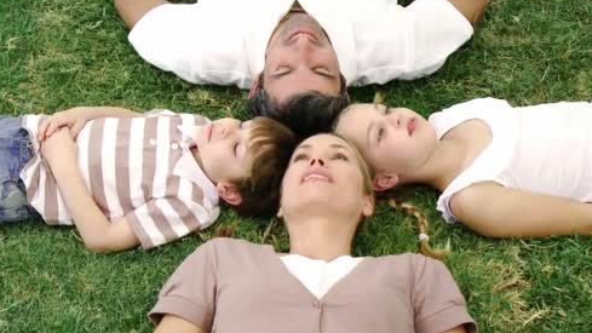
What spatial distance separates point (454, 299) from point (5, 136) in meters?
1.86

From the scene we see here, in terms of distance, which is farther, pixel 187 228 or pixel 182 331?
pixel 187 228

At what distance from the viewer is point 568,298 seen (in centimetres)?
294

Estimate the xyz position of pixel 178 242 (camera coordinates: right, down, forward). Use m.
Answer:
(-0.45, 0.29, 3.18)

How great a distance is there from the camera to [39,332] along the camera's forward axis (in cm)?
293

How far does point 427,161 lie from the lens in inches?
125

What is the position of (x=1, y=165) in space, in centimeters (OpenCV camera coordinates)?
(-114, -1, 321)

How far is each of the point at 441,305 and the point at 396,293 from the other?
6.3 inches

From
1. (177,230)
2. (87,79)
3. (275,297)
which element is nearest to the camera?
(275,297)

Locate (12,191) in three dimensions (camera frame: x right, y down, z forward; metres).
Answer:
(-1.09, 0.10, 3.19)

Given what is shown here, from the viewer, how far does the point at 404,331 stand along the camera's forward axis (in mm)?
2588

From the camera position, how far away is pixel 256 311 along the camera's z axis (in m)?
2.58

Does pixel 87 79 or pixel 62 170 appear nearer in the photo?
pixel 62 170

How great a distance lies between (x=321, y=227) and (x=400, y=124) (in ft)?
1.74

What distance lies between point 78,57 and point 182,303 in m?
1.58

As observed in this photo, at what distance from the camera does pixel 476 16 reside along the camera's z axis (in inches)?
148

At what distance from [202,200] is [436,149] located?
0.93 m

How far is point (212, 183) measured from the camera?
3.19 metres

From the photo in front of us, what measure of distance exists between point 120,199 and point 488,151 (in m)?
1.43

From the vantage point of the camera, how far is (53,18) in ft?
12.9

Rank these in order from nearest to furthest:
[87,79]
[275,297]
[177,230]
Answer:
[275,297], [177,230], [87,79]

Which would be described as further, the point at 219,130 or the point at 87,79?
the point at 87,79

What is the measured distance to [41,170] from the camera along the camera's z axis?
3.23m
